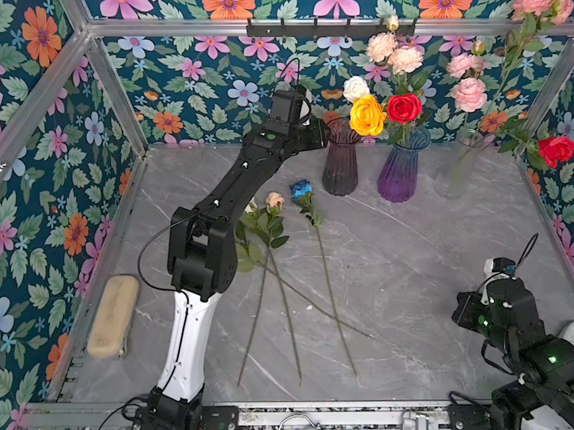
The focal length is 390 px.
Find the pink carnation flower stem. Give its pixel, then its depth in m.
(469, 90), 0.874 m
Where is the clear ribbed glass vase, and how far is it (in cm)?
(462, 168), 102.7 cm
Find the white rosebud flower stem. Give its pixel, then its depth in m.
(354, 87), 0.745 m
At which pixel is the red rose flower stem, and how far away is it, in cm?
(546, 153), 71.5 cm
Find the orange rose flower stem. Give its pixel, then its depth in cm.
(367, 117), 70.0 cm
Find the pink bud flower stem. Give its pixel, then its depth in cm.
(555, 3), 85.8 cm
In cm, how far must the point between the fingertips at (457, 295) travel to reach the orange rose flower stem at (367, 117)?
42.7
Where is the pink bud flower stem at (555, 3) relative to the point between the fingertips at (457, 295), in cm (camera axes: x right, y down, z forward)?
22.5, -62.6, 3.3
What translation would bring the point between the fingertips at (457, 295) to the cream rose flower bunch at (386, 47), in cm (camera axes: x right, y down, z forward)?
-13.7, -53.7, 5.4
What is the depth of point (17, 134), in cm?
71.2
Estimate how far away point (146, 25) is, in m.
0.946
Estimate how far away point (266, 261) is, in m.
0.974
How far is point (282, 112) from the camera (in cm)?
75.7
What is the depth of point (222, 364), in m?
0.832
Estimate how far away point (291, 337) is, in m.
0.858
